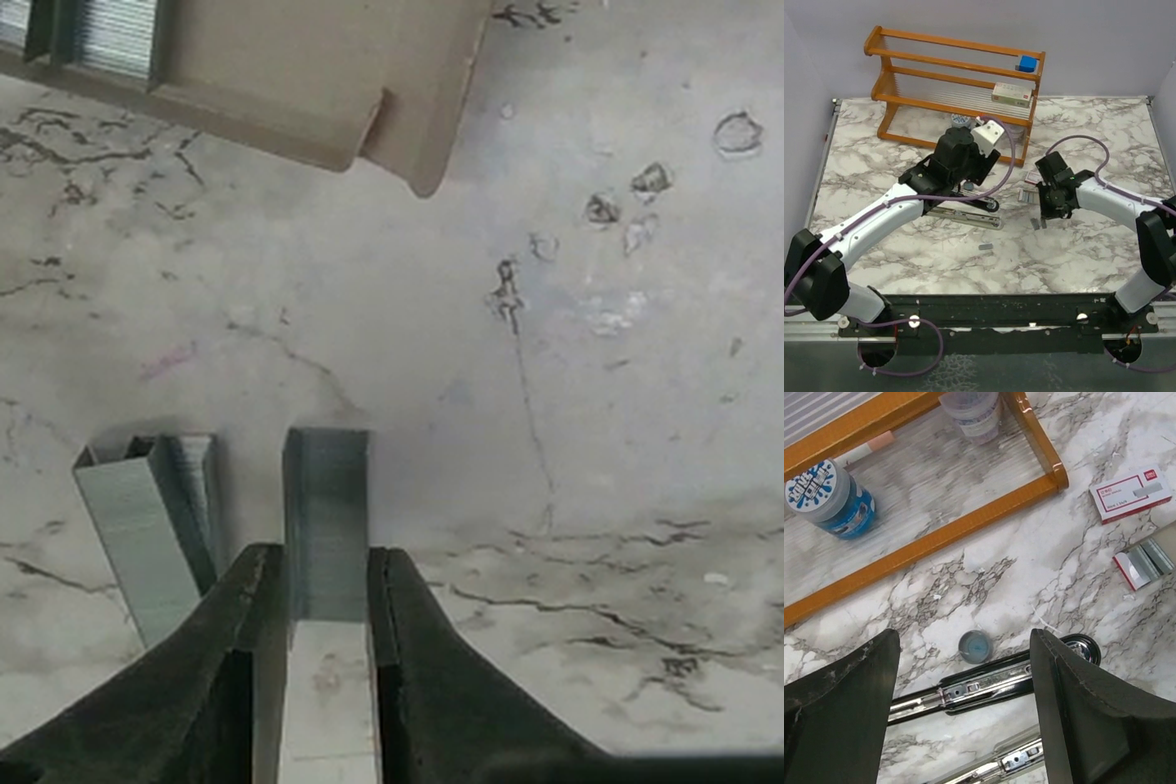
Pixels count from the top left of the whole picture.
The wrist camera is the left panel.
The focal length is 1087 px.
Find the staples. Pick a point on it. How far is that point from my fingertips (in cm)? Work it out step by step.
Where the fingertips would meet: at (332, 567), depth ≈ 14.9 cm
Staples: at (323, 480), depth ≈ 16.5 cm
Ahead = object depth − fingertip depth = 16.5 − 14.9 = 1.6 cm
Right of the fingertips ≈ -0.2 cm
Down from the fingertips ≈ -1.1 cm
Total distance = √(ahead² + right² + down²) = √(1.6² + (-0.2)² + (-1.1)²) = 2.0 cm
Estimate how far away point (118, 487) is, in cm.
16.0
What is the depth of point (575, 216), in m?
0.143
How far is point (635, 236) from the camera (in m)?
0.144
